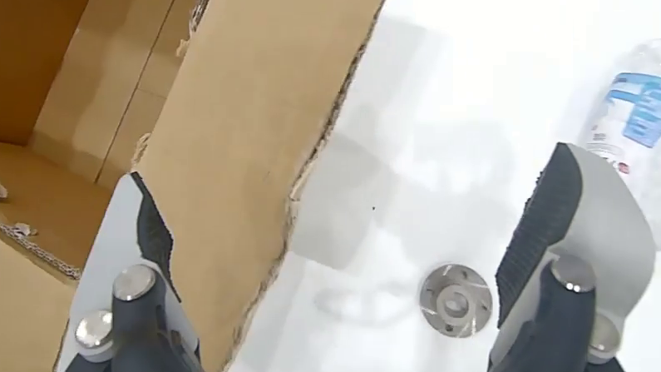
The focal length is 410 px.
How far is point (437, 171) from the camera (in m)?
0.34
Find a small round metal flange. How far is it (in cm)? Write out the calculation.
Location: (455, 305)
Edges: (429, 324), (481, 278)
Size in the image = sqrt((481 - 429)**2 + (324 - 278)**2) = 69 px
Physical size ~ 5.5 cm
Depth = focal length * physical size / size in the image = 410 * 5.5 / 69 = 32.7 cm
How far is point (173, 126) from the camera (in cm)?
21.8
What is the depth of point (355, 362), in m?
0.33
